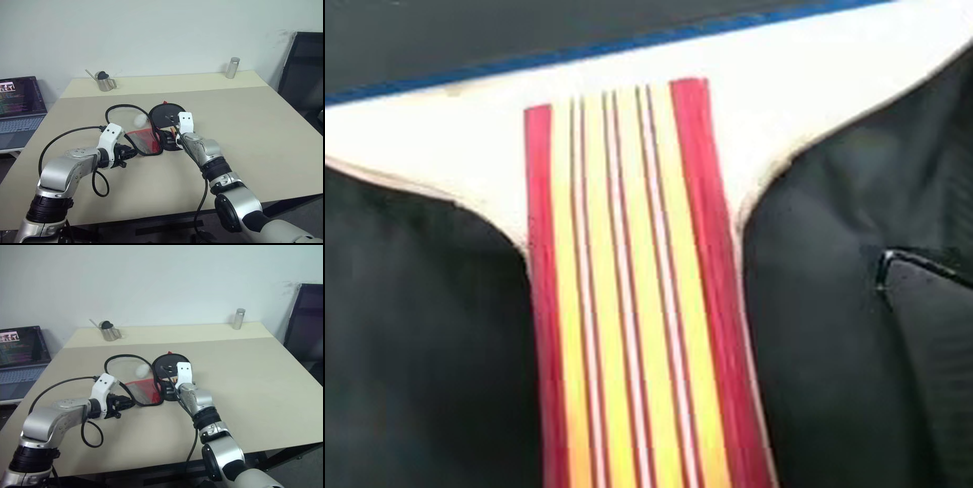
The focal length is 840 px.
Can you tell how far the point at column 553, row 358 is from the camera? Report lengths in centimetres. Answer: Around 9.5 centimeters.
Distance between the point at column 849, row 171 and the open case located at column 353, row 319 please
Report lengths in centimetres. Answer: Around 7.2 centimeters.
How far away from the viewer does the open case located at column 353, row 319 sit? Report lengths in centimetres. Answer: Around 11.6 centimeters.
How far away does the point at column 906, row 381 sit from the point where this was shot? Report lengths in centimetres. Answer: Around 10.5 centimeters.
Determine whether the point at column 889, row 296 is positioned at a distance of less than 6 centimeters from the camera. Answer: No.
